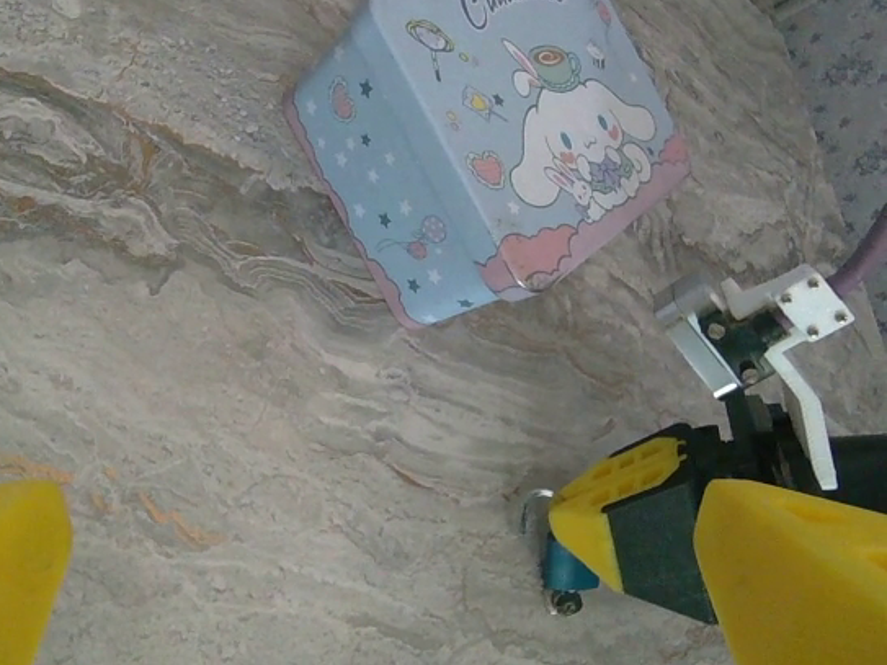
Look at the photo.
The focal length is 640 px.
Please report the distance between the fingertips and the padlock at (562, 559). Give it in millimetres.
229
